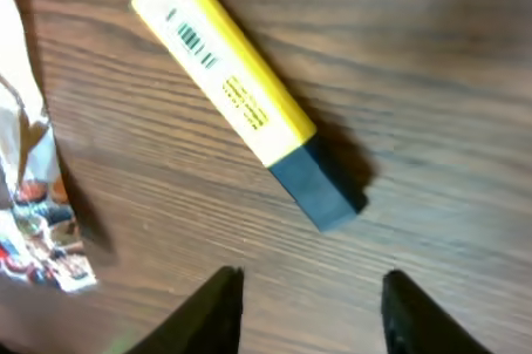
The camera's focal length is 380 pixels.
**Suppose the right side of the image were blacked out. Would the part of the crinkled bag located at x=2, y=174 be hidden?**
no

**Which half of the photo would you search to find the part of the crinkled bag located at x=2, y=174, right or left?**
left

